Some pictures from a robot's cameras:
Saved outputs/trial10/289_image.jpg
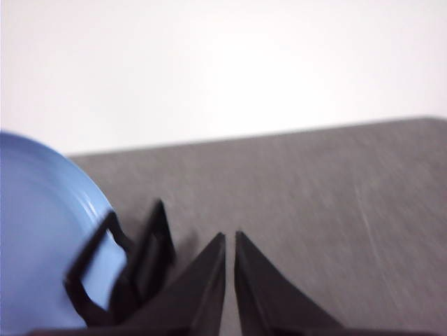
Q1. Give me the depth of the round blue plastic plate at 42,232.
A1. 311 mm

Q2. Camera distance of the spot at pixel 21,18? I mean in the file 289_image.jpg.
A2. 653 mm

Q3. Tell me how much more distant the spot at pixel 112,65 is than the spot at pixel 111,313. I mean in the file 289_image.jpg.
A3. 418 mm

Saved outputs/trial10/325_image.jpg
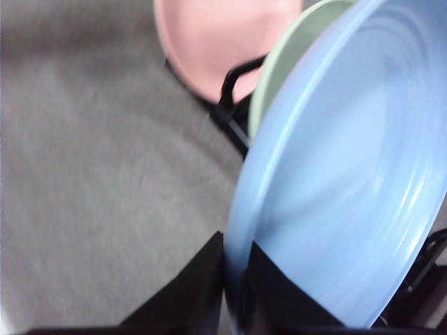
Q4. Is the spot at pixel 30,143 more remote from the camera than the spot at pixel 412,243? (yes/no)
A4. yes

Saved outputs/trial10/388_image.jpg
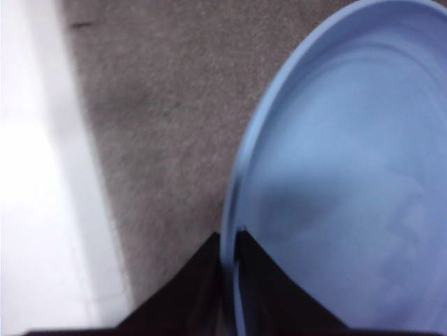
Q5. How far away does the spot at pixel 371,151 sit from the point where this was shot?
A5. 170 mm

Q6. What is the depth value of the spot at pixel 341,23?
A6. 141 mm

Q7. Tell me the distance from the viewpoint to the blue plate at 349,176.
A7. 167 mm

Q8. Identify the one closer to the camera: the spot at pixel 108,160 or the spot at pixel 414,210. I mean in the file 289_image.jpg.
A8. the spot at pixel 414,210

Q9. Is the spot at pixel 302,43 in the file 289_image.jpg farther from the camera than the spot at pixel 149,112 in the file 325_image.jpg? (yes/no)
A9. yes

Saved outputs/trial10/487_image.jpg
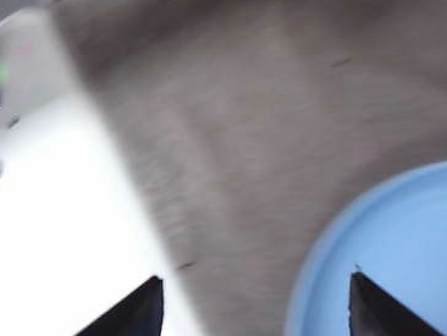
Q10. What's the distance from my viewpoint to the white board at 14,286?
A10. 344 mm

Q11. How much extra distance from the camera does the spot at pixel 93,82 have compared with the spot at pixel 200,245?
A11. 52 mm

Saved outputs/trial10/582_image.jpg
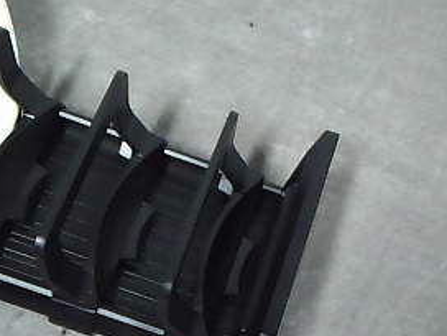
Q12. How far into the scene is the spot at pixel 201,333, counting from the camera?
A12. 364 mm

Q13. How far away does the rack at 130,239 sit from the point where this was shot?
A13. 396 mm

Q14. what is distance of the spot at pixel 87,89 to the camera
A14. 460 mm

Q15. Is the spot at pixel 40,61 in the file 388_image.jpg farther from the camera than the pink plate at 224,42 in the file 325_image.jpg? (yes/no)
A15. no

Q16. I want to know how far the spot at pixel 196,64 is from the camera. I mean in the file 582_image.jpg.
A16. 481 mm

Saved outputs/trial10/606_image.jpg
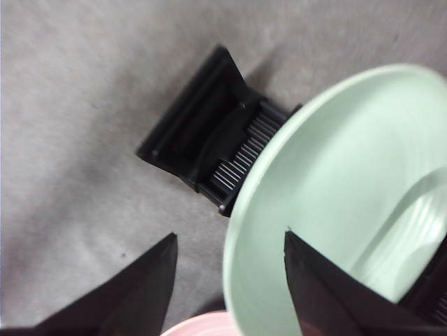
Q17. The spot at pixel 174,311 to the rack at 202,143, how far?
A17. 163 mm

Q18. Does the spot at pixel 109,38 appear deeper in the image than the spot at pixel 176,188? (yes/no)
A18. yes

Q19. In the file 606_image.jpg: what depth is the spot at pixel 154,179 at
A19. 337 mm

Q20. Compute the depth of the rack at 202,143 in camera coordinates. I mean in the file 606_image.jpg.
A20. 293 mm

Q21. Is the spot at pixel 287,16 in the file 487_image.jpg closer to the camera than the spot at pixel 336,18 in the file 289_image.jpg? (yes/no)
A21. yes

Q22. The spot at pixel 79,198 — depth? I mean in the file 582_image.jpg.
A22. 405 mm

